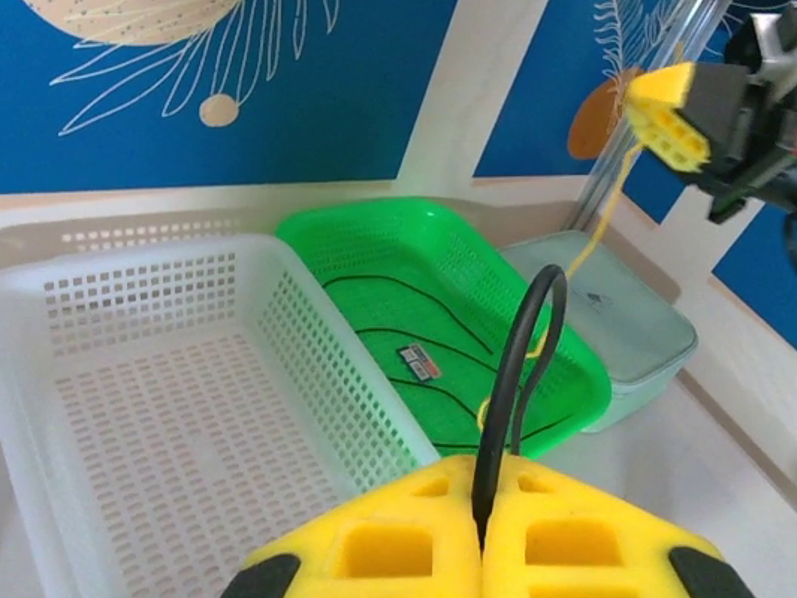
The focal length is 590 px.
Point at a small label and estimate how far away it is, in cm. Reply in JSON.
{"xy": [411, 353], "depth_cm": 69.9}
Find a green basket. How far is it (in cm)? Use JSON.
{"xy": [411, 277], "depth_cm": 80.0}
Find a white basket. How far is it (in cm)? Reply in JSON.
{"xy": [193, 404], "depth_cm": 54.9}
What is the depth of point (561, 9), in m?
0.703
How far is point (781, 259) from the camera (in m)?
0.799
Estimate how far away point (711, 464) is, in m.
0.752
